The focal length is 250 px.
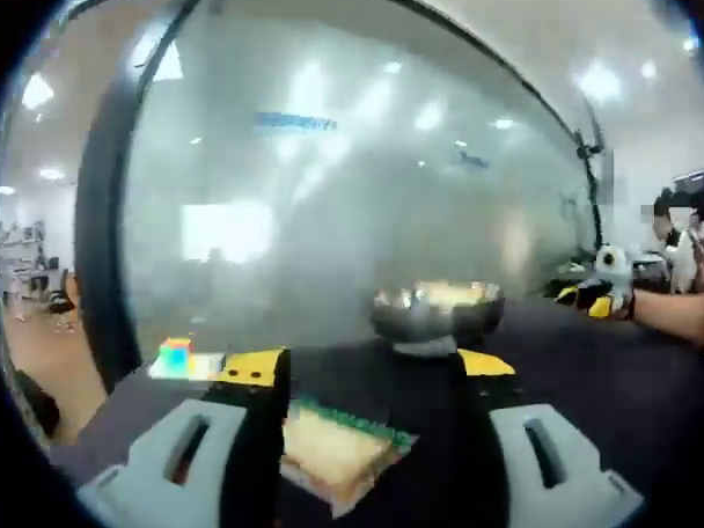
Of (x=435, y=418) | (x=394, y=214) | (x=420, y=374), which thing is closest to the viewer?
(x=435, y=418)

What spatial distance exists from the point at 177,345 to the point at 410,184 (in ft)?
2.247

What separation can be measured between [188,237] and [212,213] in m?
0.072

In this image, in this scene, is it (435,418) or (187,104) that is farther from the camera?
(187,104)

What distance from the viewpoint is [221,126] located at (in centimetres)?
43.2

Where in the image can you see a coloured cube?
[175, 357]

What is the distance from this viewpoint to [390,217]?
0.590m

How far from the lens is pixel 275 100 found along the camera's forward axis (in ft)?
1.580

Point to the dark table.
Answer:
(632,378)

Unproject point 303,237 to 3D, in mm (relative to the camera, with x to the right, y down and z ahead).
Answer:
(-101, -54, 507)

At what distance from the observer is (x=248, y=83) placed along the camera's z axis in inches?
17.82

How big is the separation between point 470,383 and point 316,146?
22.11 inches

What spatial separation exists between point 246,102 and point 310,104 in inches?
6.53

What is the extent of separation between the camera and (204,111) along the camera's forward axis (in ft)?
1.351

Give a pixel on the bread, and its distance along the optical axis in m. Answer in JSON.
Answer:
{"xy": [332, 452], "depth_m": 0.169}

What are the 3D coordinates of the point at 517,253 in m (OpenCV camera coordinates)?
(0.661, -0.038, 0.824)

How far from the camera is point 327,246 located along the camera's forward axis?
0.526 m

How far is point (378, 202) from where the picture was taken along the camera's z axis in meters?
0.578

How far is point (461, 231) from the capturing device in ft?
2.259

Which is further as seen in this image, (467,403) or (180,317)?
(180,317)

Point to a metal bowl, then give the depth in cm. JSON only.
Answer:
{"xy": [437, 313], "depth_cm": 34.5}
